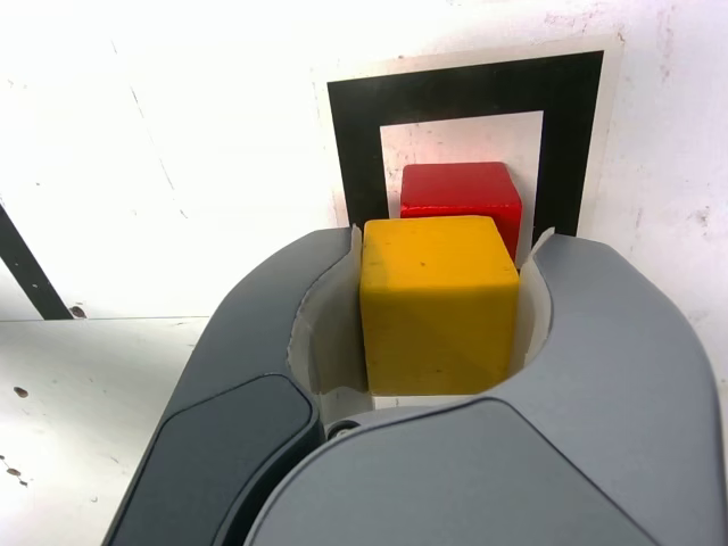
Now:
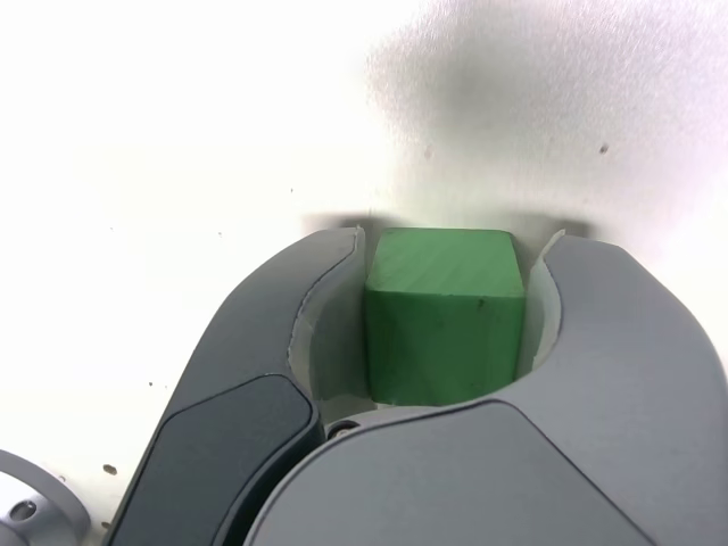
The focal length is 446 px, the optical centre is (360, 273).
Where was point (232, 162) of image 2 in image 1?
out of view
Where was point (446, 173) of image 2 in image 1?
out of view
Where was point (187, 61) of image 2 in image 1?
out of view
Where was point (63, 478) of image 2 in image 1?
out of view
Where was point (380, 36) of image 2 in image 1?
out of view
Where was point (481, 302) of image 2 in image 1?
moved
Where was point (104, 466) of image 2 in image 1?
out of view
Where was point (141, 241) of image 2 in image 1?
out of view
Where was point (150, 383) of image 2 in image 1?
out of view
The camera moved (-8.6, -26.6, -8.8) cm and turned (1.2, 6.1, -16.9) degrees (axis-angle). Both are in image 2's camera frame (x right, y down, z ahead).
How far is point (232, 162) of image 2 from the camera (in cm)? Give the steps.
Same point in image 1: out of view, so can't triangulate
Estimated depth ≈ 14.5 cm
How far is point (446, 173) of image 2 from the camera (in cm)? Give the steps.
Same point in image 1: out of view, so can't triangulate
Estimated depth ≈ 13.4 cm
